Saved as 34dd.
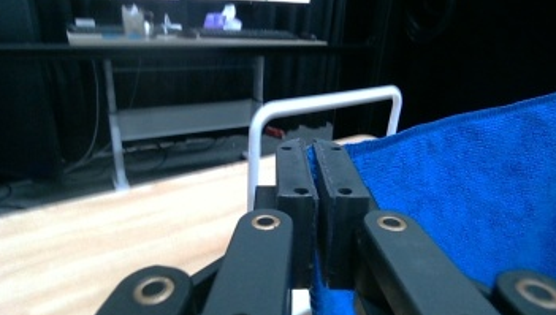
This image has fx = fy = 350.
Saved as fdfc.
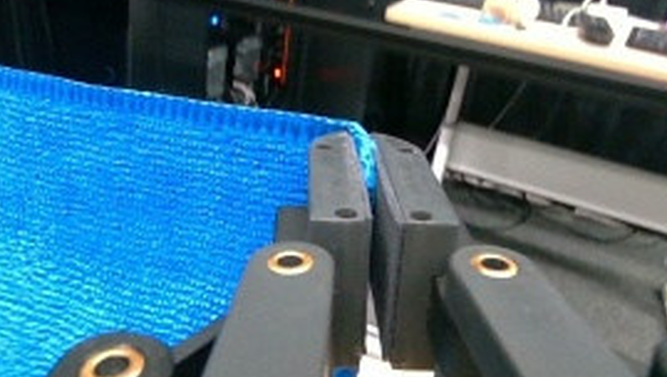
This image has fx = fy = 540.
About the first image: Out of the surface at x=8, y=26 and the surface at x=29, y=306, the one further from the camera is the surface at x=8, y=26.
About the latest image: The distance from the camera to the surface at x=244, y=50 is 1.86 metres.
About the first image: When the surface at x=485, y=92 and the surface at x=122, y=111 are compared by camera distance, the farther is the surface at x=122, y=111.
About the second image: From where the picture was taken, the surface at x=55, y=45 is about 1.39 metres away.
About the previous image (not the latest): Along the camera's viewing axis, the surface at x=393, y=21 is 1.43 metres out.
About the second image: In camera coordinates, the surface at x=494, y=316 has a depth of 0.06 metres.
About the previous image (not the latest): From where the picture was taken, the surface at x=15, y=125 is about 1.39 metres away.
